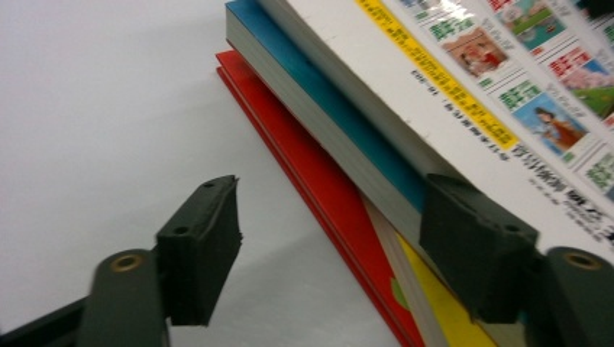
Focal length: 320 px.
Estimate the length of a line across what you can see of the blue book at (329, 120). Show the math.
True size ≈ 2.1 cm
Opposite edges: (313, 135), (349, 102)
Apparent size = √((349 − 313)² + (135 − 102)²) = 49 px
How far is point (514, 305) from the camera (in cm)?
6.6
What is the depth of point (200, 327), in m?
0.117
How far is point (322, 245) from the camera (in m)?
0.143
